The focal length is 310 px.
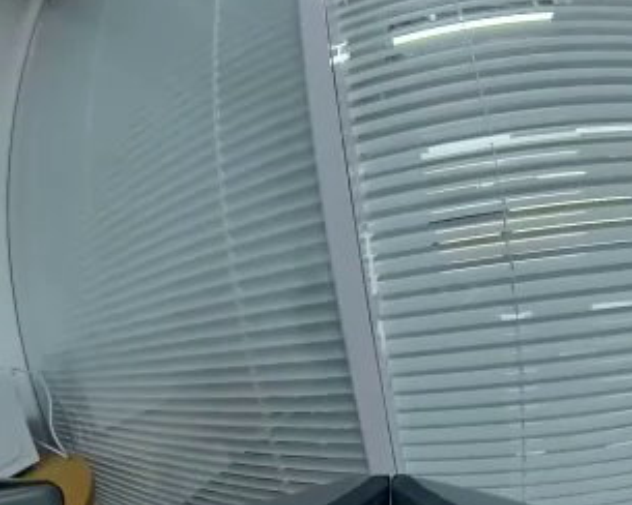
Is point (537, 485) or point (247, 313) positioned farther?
point (247, 313)

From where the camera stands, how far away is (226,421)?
16.54 inches

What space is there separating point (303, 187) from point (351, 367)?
21.2cm

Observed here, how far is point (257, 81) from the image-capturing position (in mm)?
423

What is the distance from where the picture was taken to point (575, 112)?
9.54 inches

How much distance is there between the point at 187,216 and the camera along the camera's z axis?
46.6 centimetres

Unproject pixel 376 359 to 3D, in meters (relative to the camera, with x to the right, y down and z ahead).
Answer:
(0.062, 0.113, 0.317)

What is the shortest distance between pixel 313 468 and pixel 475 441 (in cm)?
21.5

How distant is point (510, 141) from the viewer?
271 millimetres

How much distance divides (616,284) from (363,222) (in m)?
0.266

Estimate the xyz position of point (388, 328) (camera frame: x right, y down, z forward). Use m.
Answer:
(0.075, 0.078, 0.315)

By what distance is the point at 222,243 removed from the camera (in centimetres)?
43.0

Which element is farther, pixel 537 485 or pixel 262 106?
pixel 262 106

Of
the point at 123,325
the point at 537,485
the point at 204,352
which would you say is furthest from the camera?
the point at 123,325

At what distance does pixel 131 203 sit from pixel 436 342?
0.530m

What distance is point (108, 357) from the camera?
1.871 feet

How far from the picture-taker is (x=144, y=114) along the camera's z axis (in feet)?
1.767

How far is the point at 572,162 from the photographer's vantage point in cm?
24.1

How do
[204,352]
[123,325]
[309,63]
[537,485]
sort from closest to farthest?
[537,485] < [309,63] < [204,352] < [123,325]

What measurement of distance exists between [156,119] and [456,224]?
50.1 centimetres

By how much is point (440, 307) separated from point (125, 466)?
2.443 ft

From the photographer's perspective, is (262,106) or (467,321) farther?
(262,106)

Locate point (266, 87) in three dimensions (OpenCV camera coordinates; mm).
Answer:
(-70, -215, 415)
